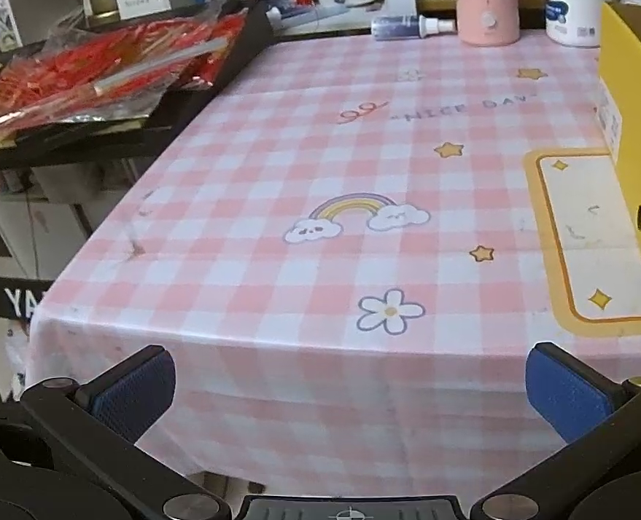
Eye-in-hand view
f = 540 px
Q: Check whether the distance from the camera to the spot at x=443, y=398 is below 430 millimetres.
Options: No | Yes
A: Yes
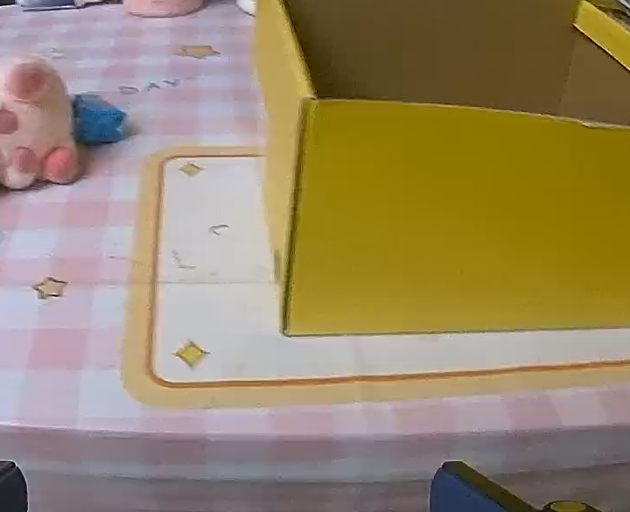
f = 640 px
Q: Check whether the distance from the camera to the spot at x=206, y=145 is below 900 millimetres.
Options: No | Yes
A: Yes
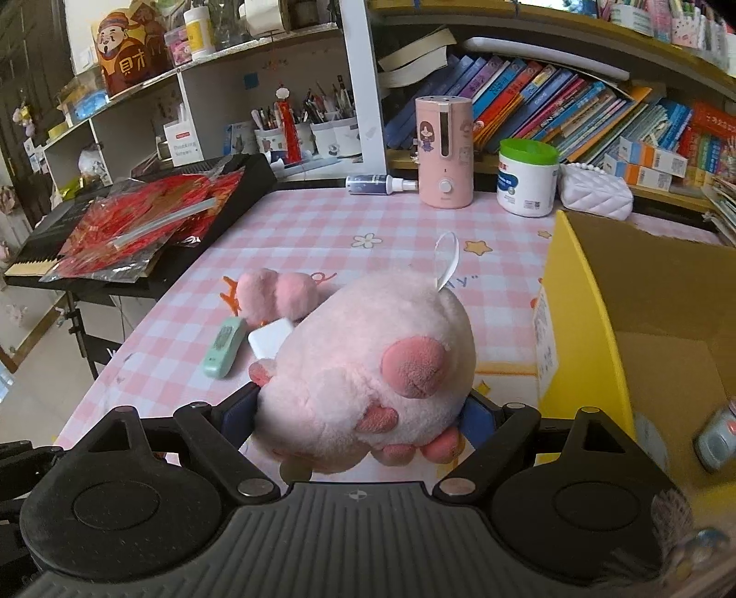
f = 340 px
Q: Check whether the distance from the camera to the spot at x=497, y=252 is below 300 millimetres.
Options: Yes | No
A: No
